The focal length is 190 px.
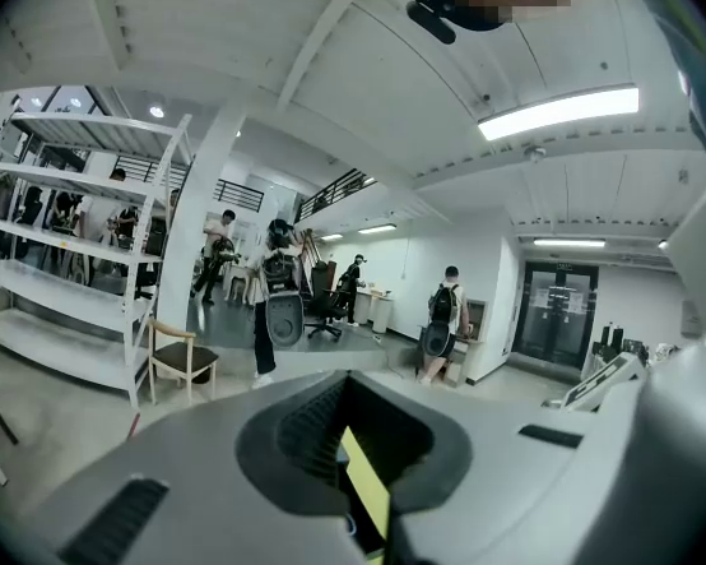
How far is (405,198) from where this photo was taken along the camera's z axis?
2.641 m

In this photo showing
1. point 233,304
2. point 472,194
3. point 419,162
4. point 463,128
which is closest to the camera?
point 463,128

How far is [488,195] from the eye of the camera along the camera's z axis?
7.452 ft

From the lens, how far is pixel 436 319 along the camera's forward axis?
2.278 meters

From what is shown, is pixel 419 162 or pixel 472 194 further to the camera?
pixel 472 194

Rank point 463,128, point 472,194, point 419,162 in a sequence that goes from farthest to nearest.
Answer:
point 472,194
point 419,162
point 463,128

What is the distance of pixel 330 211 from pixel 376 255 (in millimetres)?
1501

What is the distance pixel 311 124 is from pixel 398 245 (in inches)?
116.04

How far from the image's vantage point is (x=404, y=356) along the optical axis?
2.867 metres

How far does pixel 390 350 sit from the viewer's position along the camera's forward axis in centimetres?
270.7

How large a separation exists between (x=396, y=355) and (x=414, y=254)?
1.968 metres

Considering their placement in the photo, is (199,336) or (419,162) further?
(419,162)

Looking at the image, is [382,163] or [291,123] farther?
[382,163]

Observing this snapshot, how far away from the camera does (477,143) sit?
4.881 ft

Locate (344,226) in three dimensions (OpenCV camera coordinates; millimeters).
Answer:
(-207, -1434, 4763)

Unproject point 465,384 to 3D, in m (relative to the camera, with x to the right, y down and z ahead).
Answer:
(1.648, 1.485, 2.396)

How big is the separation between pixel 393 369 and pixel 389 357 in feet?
0.638

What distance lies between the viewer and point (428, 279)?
3326 millimetres

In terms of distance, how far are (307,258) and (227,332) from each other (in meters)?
3.009

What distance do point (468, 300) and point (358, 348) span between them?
1757mm

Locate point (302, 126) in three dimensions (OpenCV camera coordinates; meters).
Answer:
(-0.495, -1.572, 1.575)

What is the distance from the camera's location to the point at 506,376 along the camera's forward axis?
279.0cm

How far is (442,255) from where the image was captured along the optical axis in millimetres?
3182
